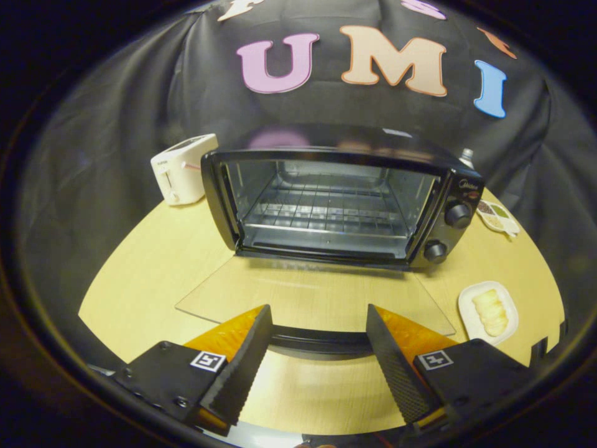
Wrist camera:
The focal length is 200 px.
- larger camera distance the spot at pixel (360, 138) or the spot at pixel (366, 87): the spot at pixel (366, 87)
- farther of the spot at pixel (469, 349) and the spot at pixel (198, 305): the spot at pixel (198, 305)
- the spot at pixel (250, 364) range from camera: 8.2 cm
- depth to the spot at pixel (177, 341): 19.6 cm
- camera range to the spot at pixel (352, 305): 24.7 cm
